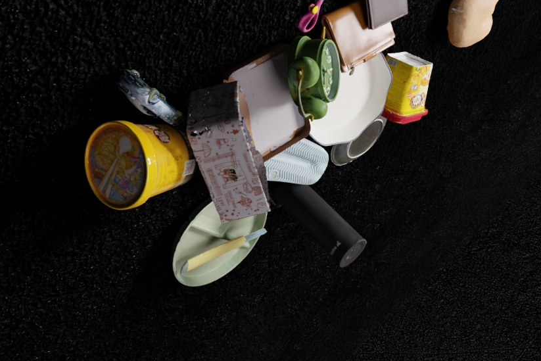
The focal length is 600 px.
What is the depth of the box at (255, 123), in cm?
93.5
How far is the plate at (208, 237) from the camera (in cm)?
117.8
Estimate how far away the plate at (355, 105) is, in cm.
113.5
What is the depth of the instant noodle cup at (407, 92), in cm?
126.4
